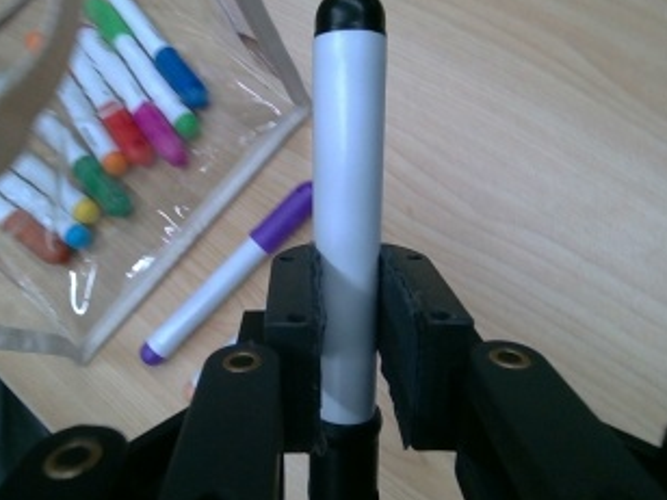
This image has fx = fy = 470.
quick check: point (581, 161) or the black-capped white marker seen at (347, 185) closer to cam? black-capped white marker seen at (347, 185)
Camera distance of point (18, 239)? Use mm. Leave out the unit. 277
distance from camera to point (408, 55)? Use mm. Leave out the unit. 287
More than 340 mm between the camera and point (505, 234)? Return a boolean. false
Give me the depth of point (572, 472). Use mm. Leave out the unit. 50
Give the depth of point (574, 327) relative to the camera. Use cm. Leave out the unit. 23.8
